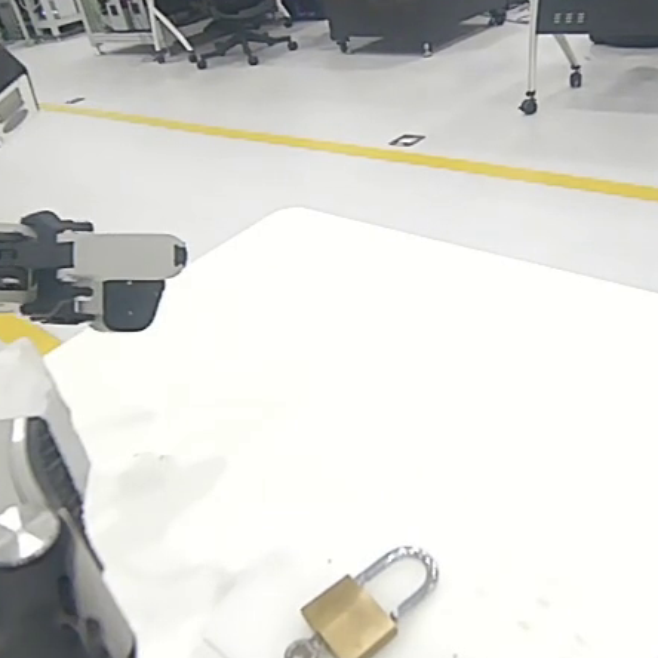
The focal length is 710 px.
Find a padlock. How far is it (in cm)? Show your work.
Position in the image: (353, 627)
Endpoints: (336, 581), (383, 644)
Size in pixels = √((383 − 336)² + (644 − 581)²) = 79 px
True size ≈ 4.3 cm
Depth = focal length × true size / size in pixels = 710 × 4.3 / 79 = 38.6 cm
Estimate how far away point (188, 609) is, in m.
0.420
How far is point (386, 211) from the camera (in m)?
2.529
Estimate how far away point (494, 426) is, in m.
0.495
